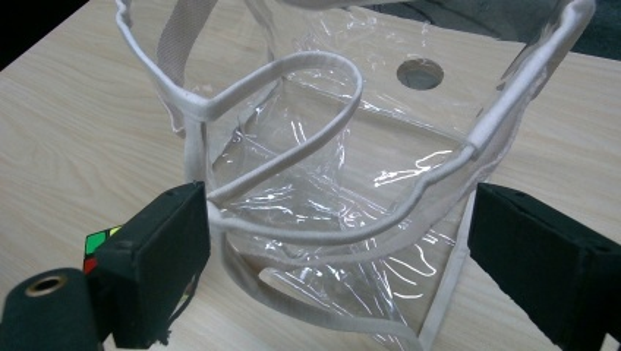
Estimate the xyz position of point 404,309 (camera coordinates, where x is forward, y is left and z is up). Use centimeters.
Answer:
(23.8, -7.1, -10.1)

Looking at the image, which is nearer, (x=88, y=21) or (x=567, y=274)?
(x=567, y=274)

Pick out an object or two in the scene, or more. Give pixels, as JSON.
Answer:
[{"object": "cube", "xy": [98, 244]}]

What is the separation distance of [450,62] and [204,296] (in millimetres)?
347

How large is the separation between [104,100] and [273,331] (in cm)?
35.2

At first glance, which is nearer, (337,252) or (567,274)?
(567,274)

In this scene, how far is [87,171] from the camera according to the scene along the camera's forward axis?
1.137ft

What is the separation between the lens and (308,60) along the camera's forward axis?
37.7 centimetres

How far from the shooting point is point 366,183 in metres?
0.294

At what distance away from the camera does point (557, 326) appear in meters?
0.067

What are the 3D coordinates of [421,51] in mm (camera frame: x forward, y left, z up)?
(369, -129, 143)

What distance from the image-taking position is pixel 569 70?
1.068 ft

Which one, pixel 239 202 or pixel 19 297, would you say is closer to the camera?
pixel 19 297

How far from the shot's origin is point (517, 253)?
0.078 metres

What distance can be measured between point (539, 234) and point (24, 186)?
462 mm

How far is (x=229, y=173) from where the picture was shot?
317 millimetres

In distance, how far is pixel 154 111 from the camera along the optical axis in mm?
378

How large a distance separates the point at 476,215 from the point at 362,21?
0.380 meters
